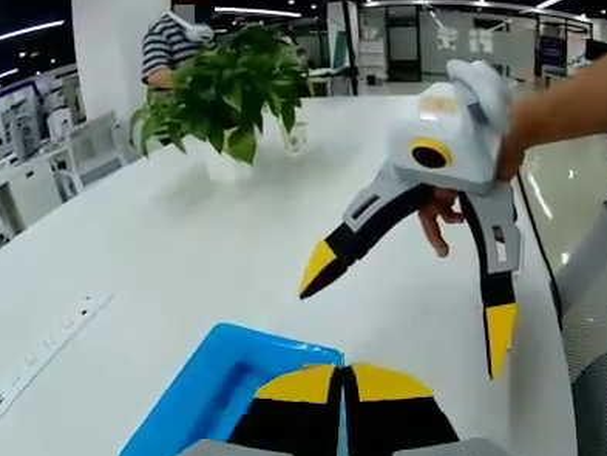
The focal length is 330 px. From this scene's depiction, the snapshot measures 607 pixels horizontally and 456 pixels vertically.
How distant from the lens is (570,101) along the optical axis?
7.51 inches

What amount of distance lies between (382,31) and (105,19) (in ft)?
15.857

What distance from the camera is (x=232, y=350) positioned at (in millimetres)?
288

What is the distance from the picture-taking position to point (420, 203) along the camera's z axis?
0.244 metres

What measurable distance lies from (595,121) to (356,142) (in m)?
0.732

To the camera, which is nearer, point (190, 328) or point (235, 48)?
point (190, 328)

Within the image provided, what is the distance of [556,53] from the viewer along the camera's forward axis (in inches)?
155.15

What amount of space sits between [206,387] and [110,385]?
0.132 m

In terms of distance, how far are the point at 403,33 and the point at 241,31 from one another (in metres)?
5.859

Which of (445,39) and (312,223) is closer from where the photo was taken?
(312,223)

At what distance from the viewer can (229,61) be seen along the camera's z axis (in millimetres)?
603

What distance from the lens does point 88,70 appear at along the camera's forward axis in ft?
8.410

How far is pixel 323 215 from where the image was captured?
54.8 cm

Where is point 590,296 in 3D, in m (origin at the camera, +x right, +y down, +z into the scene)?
(0.326, 0.083, 0.260)

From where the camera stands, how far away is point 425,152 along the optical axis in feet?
0.608

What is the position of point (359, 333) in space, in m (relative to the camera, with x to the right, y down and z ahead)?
(0.055, 0.108, 0.320)

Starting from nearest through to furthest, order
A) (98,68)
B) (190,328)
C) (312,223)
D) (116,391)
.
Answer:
(116,391) → (190,328) → (312,223) → (98,68)

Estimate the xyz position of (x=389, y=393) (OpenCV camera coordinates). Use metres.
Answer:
(0.024, 0.048, 0.084)

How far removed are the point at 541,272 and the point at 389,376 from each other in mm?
367

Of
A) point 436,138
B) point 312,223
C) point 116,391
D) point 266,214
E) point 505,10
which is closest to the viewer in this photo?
point 436,138

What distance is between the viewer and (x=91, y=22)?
2.301 meters

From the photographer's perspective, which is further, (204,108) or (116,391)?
(204,108)

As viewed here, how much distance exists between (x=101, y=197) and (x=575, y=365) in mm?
1095
